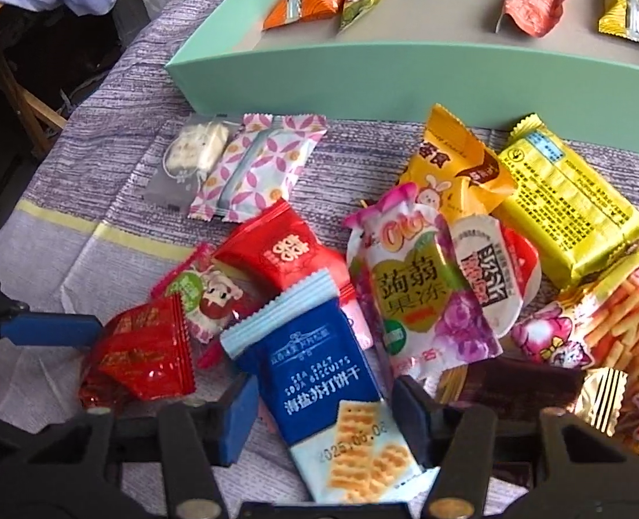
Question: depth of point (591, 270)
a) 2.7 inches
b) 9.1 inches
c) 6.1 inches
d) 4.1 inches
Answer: c

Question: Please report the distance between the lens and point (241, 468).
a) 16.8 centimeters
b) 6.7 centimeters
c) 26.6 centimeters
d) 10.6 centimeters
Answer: a

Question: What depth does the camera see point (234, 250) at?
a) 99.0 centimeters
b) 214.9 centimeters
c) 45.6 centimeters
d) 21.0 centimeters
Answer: d

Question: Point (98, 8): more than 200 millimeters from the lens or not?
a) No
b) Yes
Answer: b

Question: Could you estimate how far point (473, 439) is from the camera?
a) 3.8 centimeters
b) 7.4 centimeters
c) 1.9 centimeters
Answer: b

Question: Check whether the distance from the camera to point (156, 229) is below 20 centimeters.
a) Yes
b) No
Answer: b

